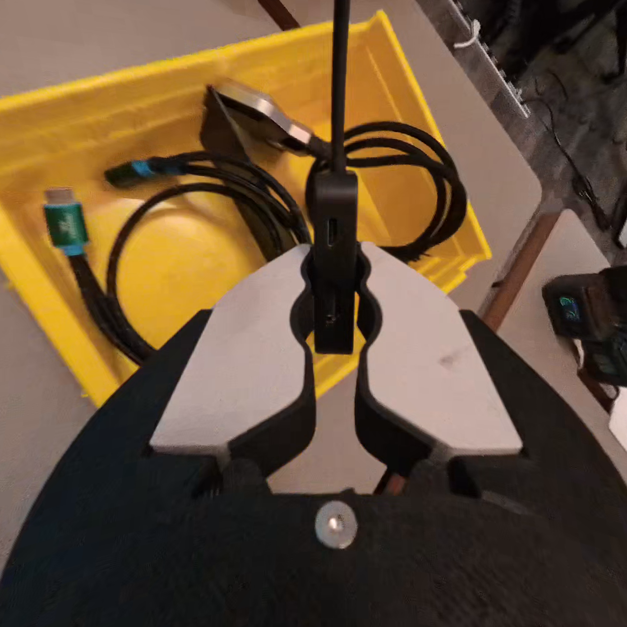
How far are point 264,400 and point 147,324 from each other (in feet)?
0.791

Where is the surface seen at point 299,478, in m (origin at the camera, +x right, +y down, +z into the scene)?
(-0.010, 0.142, 0.343)

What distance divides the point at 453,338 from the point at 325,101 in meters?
0.327

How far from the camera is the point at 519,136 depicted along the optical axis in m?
1.436

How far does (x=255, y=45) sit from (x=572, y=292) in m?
0.426

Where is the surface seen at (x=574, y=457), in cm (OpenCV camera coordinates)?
(4.5, 2.4, 6.3)

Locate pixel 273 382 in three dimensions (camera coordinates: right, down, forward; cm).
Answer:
(-0.8, 1.3, 7.8)

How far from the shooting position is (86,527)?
60 millimetres

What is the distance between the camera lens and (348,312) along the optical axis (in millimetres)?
122

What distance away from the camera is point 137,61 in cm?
27.4

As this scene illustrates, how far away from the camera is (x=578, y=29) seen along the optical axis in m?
1.559

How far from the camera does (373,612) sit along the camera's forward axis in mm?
47

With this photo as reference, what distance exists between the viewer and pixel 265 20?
31.2cm

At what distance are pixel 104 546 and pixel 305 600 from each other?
0.098ft

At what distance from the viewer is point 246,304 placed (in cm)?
9.8

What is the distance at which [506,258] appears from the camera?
0.443 metres

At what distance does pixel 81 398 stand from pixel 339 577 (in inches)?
11.03
